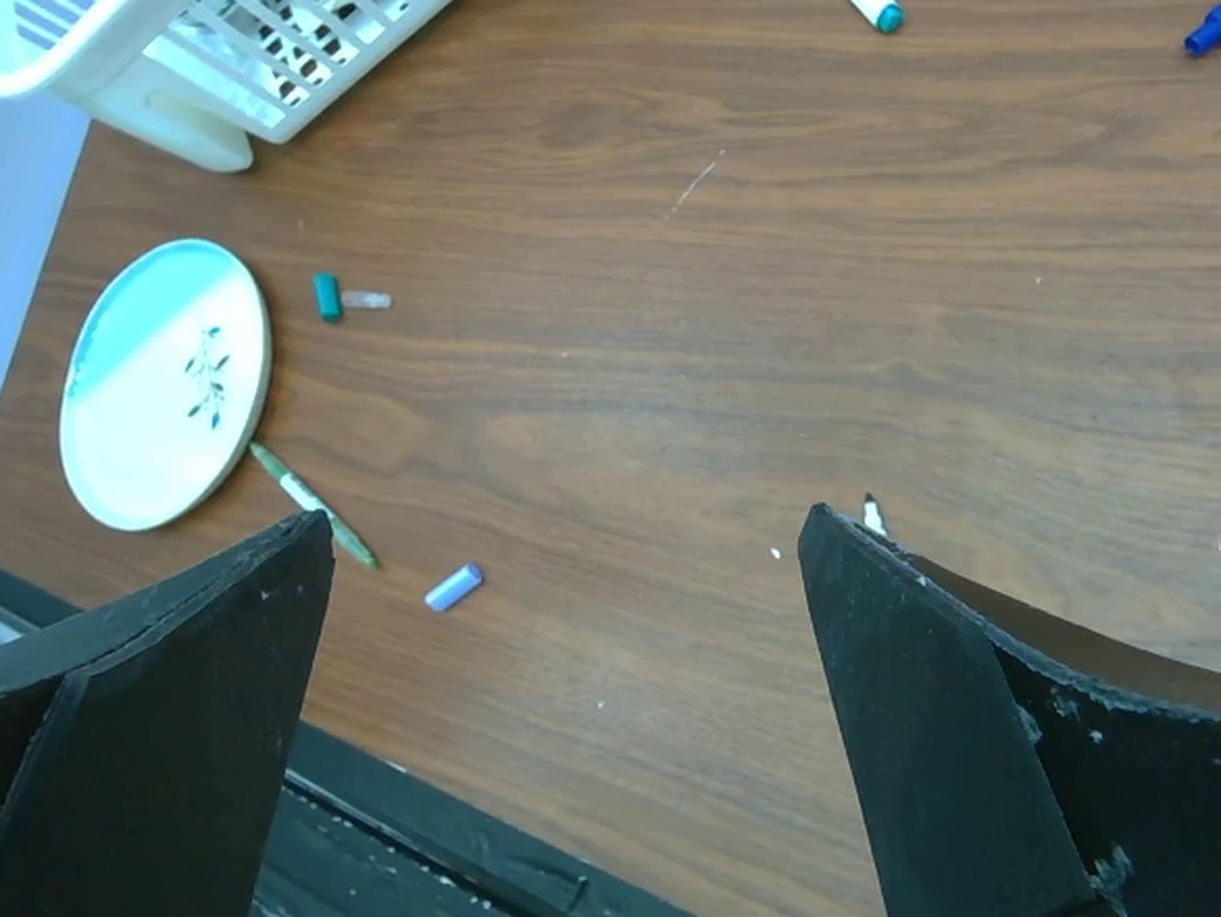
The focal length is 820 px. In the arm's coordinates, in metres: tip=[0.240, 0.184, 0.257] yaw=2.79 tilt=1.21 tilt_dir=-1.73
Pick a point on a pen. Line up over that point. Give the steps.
Pen: pixel (288, 480)
Where the gripper would land: (825, 612)
Gap right in the image ≈ -0.310 m
Gap up in the image ≈ 0.088 m
Image right, in the arm's axes = (cos(yaw), sin(yaw)) = (cos(2.79), sin(2.79)) = (-0.939, 0.344)
Image up, in the arm's axes = (-sin(yaw), cos(yaw)) = (-0.344, -0.939)
Move = gap right × image right + gap up × image up = -0.310 × (-0.939, 0.344) + 0.088 × (-0.344, -0.939) = (0.261, -0.189) m
Target = tip + move = (0.240, 0.184) + (0.261, -0.189) = (0.501, -0.005) m
Distance to move = √(0.261² + (-0.189)²) = 0.322 m
Lined up before the move (within 0.02 m)? 0.322 ≥ 0.02, so no
